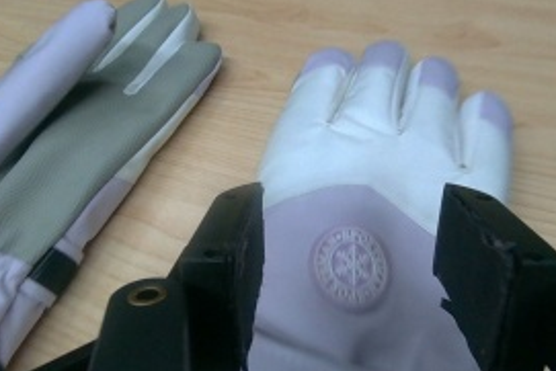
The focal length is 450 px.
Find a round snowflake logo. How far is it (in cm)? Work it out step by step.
Position in the image: (351, 269)
Edges: (349, 228), (349, 308)
Size in the image = 308 - 228 = 80 px
True size: about 3.0 cm
Depth = focal length * true size / size in the image = 450 * 3.0 / 80 = 16.9 cm
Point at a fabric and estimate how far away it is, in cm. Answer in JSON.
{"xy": [7, 191], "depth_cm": 19.3}
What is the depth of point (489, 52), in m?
0.263
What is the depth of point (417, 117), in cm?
20.6
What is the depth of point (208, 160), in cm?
23.3
